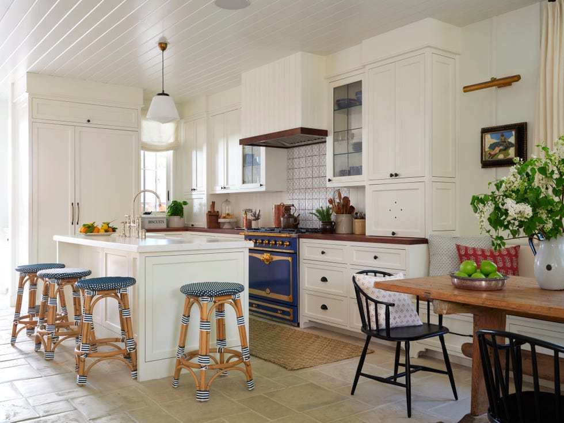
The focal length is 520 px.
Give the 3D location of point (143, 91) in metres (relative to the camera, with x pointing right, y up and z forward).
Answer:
(-1.83, 1.58, 6.81)

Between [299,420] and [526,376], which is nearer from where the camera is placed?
[299,420]

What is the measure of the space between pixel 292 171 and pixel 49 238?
2924 mm

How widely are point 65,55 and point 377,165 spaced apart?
3.32 meters

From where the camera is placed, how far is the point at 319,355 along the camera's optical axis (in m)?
4.02

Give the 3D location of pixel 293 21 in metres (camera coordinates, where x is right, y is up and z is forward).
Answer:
(0.09, 1.55, 4.21)

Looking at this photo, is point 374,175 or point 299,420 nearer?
point 299,420

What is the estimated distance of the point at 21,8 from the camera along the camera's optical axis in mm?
4004

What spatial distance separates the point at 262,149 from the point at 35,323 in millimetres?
2918

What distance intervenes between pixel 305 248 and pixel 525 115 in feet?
7.23

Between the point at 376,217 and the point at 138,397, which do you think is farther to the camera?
the point at 376,217

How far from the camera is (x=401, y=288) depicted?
2492mm

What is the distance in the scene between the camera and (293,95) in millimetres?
5094

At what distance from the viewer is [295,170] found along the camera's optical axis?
5945 mm

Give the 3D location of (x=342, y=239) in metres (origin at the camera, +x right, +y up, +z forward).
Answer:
(0.53, -0.24, 4.54)

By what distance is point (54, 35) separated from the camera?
182 inches

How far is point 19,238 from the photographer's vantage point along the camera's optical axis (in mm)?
6258

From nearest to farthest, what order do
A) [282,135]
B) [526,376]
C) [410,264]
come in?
[526,376], [410,264], [282,135]

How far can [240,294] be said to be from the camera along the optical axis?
12.1 feet

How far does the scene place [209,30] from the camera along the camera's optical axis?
4441 millimetres

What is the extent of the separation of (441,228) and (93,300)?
2.72 m

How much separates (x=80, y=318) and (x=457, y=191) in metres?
3.29

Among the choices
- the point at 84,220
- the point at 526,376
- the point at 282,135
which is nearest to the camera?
the point at 526,376
